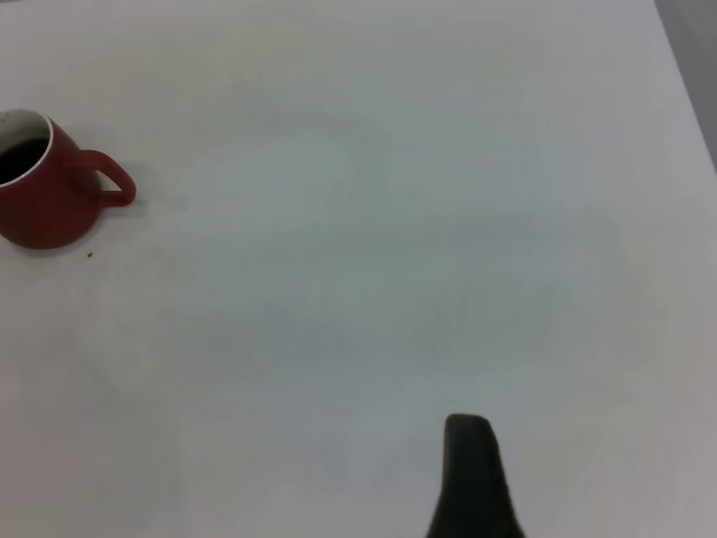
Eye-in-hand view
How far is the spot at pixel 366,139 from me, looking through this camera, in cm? 61.6 cm
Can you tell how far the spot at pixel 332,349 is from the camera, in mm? 517 mm
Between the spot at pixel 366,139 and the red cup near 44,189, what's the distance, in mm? 271 mm
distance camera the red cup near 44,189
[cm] 52.3 cm
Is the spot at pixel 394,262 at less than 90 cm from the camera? Yes
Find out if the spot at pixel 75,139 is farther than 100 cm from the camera No
